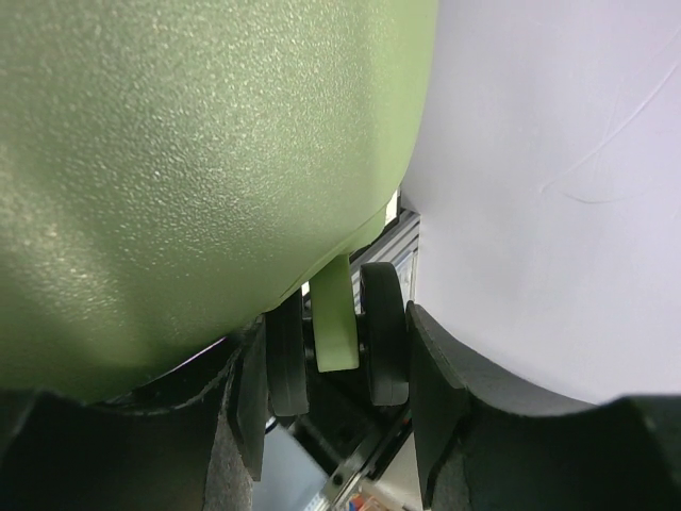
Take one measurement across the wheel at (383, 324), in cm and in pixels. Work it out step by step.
True span: about 4.6 cm
Endpoints: (377, 263), (392, 405)
Apparent span = sqrt((392 - 377)^2 + (405 - 263)^2) = 143 px
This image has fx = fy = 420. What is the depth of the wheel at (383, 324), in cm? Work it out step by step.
Depth = focal length * true span / apparent span = 420 * 4.6 / 143 = 13.5 cm
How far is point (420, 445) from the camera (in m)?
0.108
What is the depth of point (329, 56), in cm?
8.3
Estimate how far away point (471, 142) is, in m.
0.595
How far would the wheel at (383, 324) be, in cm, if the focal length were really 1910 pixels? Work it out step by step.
Depth = focal length * true span / apparent span = 1910 * 4.6 / 143 = 61.4 cm
